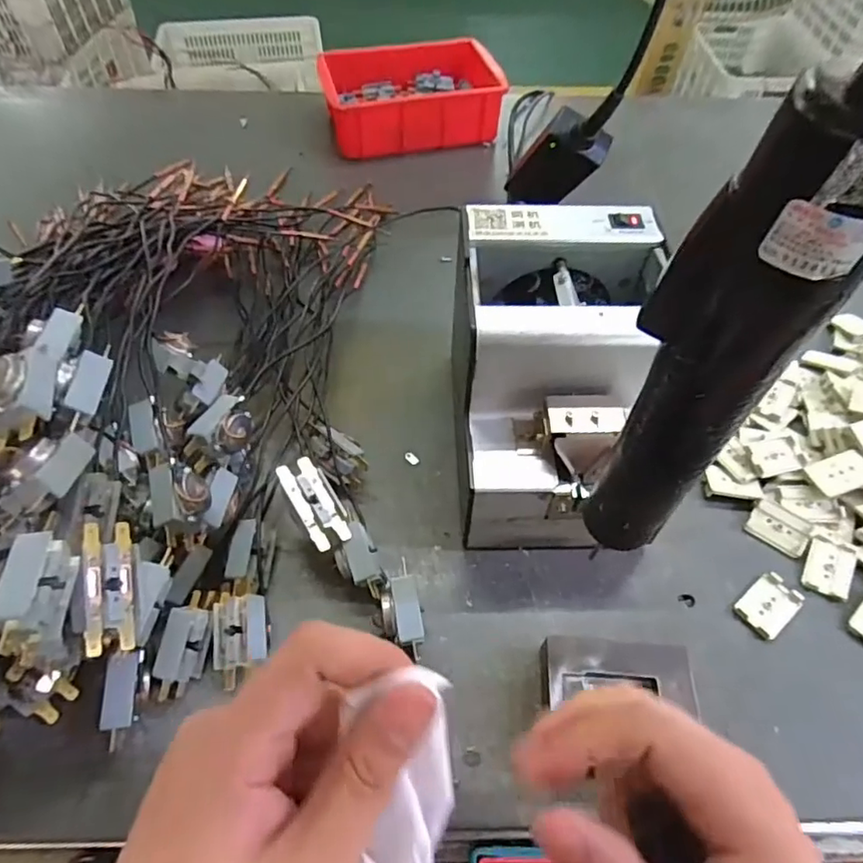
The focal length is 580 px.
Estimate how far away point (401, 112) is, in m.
0.666
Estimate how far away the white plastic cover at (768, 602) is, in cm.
37.3
